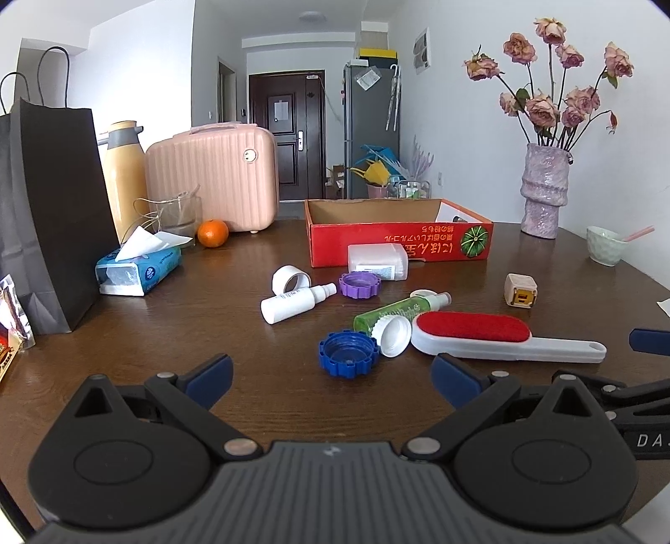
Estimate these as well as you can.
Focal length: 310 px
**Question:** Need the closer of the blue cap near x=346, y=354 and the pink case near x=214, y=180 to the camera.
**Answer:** the blue cap

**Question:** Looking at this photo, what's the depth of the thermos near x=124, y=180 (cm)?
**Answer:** 59.1 cm

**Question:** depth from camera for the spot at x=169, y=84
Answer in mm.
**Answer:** 2165 mm

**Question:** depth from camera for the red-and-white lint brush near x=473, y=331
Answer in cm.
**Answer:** 28.0 cm

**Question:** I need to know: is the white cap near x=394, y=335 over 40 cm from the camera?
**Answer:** no

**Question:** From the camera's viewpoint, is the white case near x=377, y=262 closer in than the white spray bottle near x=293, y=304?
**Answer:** no

